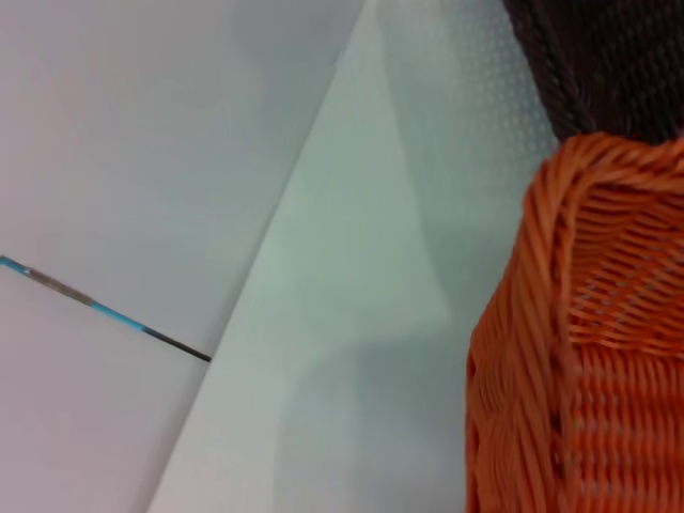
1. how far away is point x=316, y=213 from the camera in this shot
Point x=316, y=213 sits about 17.1 inches away.
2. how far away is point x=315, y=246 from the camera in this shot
Point x=315, y=246 sits about 16.7 inches away.
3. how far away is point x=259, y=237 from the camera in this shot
Point x=259, y=237 sits about 17.8 inches away.
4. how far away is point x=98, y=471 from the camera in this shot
Point x=98, y=471 sits about 14.8 inches away.
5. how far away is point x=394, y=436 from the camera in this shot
Point x=394, y=436 sits about 13.8 inches away.
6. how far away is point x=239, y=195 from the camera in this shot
Point x=239, y=195 sits about 17.0 inches away.
